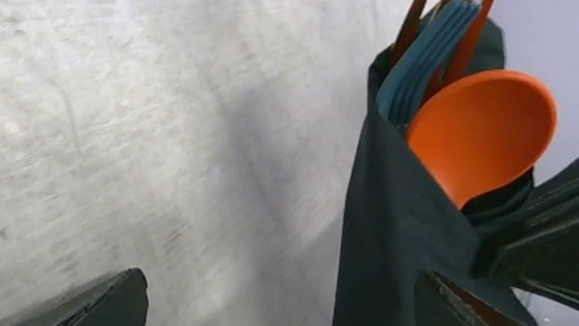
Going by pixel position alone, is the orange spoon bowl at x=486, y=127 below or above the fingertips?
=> above
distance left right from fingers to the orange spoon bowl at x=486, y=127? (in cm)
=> right by 5.5 cm
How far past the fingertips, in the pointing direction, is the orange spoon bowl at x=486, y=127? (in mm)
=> 31 mm
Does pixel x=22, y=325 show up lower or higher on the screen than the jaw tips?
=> lower
